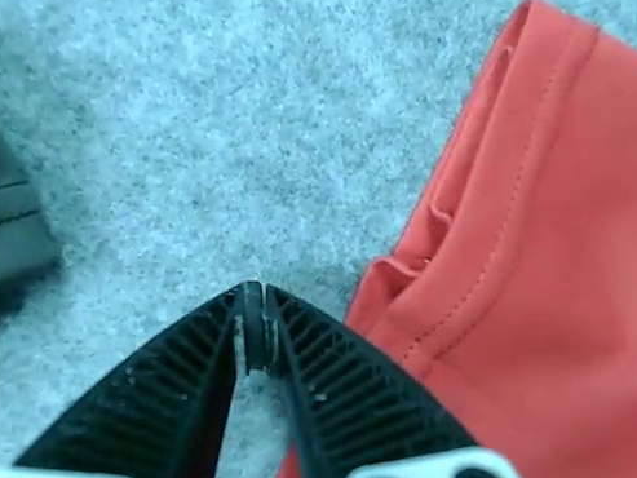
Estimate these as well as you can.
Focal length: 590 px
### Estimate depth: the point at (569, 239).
Depth: 5.3 inches.

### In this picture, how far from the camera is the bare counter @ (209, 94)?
I'd estimate 5.3 inches.

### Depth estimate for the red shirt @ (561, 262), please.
Its depth is about 5.3 inches.

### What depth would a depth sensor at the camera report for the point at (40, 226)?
I'd estimate 4.7 inches.

